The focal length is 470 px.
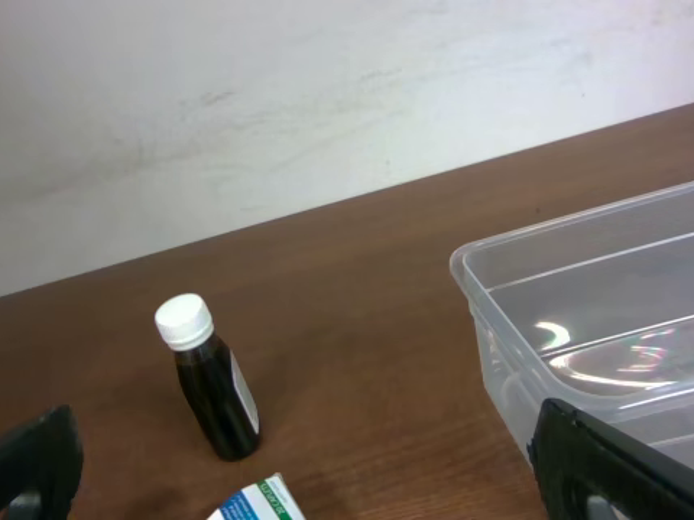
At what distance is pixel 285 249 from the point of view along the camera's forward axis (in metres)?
0.546

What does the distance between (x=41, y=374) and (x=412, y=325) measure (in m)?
0.354

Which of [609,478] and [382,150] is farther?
[382,150]

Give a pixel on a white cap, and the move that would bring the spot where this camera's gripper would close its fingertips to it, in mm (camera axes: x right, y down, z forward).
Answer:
(184, 321), offset (-83, 0, 162)

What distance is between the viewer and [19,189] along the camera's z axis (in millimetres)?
549

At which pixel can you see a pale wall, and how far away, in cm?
(208, 87), 53.8 cm

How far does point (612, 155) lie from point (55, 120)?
0.652 meters

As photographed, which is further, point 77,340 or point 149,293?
point 149,293

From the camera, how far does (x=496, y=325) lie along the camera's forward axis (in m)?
0.218

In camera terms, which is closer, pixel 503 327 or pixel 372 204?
pixel 503 327

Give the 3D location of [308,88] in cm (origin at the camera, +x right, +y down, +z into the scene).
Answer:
(-4.6, -20.5, 56.0)

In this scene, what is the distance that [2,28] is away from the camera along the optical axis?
471 mm

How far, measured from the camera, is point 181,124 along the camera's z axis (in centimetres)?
55.2

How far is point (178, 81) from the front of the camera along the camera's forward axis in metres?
0.530

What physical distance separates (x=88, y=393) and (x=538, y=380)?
0.367 meters

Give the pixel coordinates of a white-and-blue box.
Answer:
[255, 504]

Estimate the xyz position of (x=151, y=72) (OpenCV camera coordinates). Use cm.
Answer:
(-22.4, -21.4, 51.9)

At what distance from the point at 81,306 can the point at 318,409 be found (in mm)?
360

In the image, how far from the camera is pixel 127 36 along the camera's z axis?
0.498 meters

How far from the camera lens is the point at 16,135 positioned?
1.705ft
